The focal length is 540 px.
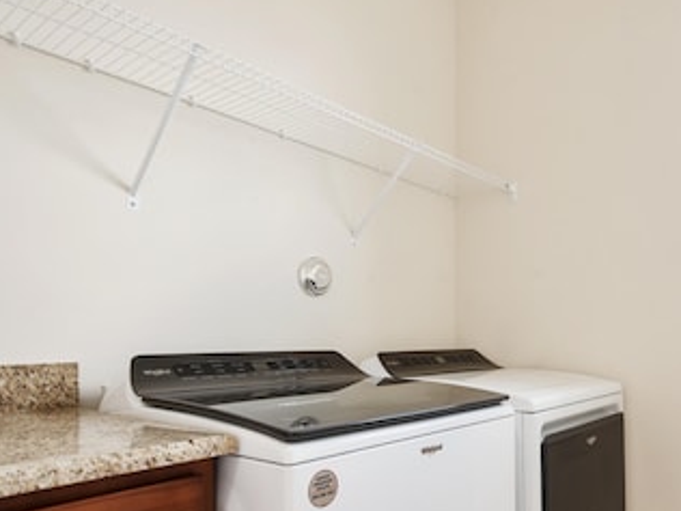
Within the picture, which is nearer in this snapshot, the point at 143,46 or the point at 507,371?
the point at 143,46

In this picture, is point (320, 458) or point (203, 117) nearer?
point (320, 458)

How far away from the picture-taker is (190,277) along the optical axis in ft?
5.31

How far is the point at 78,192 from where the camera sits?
1474 millimetres

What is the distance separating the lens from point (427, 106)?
2431 mm

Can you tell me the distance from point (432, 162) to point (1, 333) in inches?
61.4

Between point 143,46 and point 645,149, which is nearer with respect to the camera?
point 143,46

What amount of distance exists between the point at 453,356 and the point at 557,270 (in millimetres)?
540

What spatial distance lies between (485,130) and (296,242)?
1069 millimetres

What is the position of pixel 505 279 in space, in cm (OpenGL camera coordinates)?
(71, -10, -221)

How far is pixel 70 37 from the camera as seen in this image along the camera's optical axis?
1464 millimetres

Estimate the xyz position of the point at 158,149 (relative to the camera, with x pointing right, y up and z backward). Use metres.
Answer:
(-0.45, 0.26, -1.63)

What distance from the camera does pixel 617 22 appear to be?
198cm

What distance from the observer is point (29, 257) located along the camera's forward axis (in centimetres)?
139

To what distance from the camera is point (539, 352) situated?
2.04m

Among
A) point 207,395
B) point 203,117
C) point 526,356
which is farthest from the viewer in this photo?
point 526,356

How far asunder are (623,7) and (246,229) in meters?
1.59

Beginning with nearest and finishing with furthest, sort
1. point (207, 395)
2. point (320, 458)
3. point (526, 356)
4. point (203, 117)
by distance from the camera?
point (320, 458)
point (207, 395)
point (203, 117)
point (526, 356)

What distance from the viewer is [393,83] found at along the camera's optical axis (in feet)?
7.52

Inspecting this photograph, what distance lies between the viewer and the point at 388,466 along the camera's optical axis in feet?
3.22

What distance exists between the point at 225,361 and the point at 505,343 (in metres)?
1.20

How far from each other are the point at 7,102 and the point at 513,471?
1412 mm

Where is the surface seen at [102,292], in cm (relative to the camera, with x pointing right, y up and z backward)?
(-54, -10, -147)
